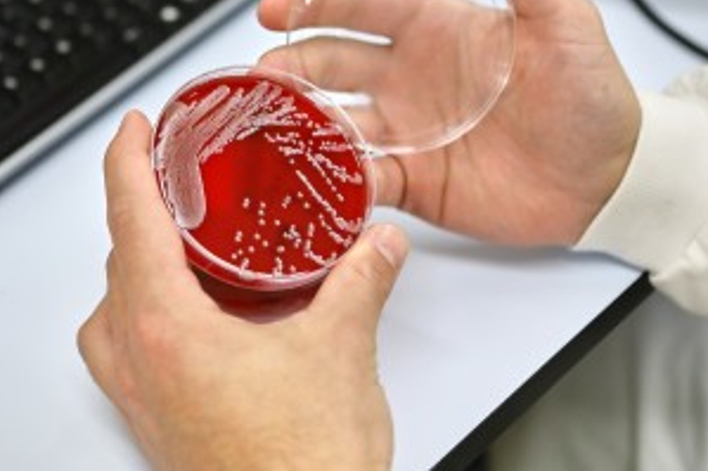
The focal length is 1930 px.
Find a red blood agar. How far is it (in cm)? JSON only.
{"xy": [261, 183], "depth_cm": 69.8}
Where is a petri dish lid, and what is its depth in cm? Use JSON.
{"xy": [403, 34], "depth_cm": 77.2}
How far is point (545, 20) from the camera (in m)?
0.734
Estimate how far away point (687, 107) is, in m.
0.755
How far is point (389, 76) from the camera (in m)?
0.771
